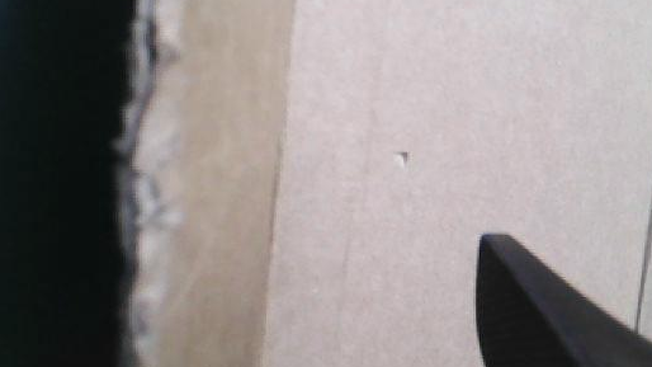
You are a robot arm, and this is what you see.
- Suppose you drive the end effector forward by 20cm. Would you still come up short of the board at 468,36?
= No
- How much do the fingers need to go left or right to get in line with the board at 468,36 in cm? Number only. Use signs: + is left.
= -4.2
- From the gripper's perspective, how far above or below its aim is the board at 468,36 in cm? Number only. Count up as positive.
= 2.5
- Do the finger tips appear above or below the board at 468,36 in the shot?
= Below
